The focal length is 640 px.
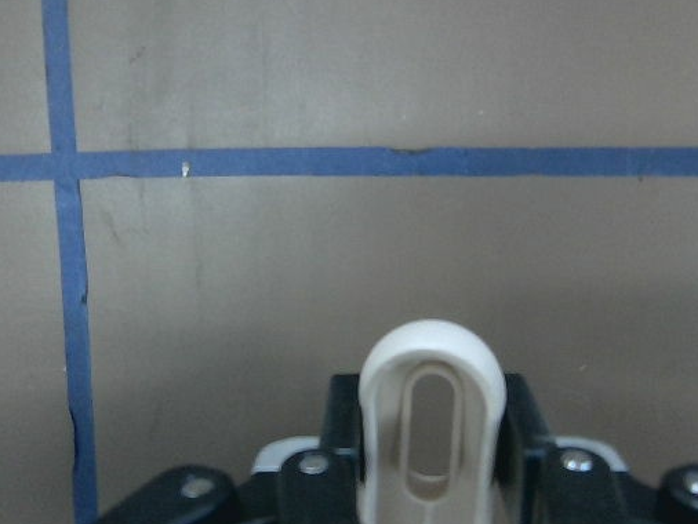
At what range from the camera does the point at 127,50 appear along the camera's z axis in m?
0.231

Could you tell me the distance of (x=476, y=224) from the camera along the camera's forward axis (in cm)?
21.7

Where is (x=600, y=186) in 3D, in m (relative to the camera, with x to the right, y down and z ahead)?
(0.084, -0.025, 0.210)

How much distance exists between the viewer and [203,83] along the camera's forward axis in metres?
0.227

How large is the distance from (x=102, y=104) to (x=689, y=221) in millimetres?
207

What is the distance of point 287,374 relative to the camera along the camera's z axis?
0.232 meters

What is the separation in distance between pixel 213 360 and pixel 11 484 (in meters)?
0.096

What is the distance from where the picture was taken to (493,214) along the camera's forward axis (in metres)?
0.216

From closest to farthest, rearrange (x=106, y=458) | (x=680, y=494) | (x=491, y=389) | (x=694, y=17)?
(x=680, y=494) < (x=491, y=389) < (x=694, y=17) < (x=106, y=458)

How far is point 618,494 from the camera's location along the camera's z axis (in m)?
0.094

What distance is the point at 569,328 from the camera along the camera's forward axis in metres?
0.216

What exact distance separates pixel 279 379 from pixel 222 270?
0.044m

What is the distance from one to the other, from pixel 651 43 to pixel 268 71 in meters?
0.128

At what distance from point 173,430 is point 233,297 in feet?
0.184

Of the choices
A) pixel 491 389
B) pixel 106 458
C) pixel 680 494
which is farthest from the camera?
pixel 106 458

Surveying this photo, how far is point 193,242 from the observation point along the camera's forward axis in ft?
0.763

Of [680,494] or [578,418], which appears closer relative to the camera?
[680,494]

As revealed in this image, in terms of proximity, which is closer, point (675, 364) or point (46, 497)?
point (675, 364)

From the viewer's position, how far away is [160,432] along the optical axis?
241 mm

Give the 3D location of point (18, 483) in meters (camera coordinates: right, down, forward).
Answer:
(-0.127, 0.086, 0.251)

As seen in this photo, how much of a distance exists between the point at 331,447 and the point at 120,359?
14.8 centimetres

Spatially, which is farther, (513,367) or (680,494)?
(513,367)

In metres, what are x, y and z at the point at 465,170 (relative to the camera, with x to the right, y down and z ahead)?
(0.040, -0.031, 0.216)
